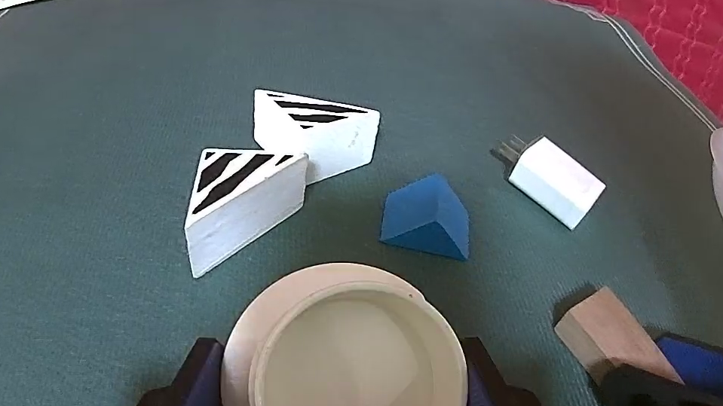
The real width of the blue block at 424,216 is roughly 3.8 cm.
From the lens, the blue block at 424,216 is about 18.4 cm away.
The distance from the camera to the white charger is 20.9 cm.
